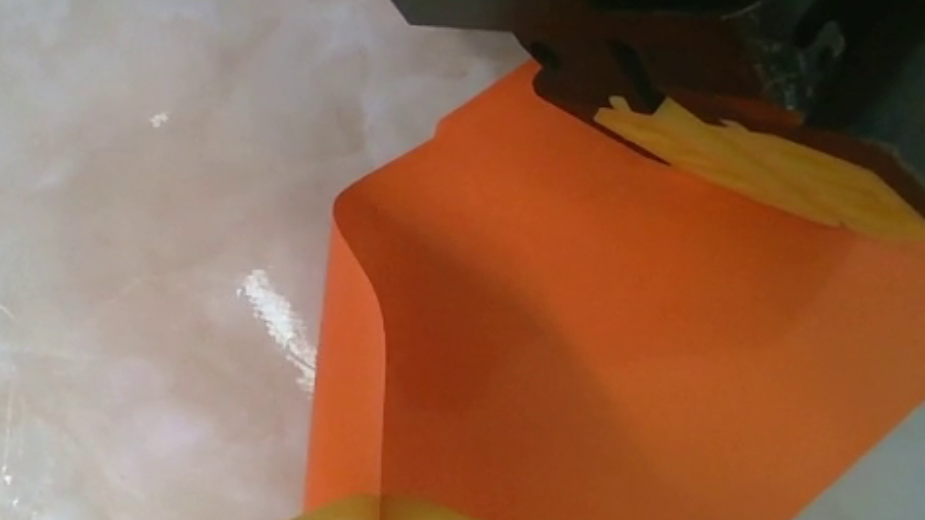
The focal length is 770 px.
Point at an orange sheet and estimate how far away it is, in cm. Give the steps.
Position in the image: (593, 352)
Opposite edges: (331, 264), (898, 419)
Apparent span = sqrt((898 - 331)^2 + (419 - 264)^2) = 588 px
True span ≈ 10.9 cm
Depth = focal length * true span / apparent span = 770 * 10.9 / 588 = 14.3 cm
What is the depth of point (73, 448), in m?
0.139
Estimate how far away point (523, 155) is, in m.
0.151
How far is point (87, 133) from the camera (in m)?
0.152
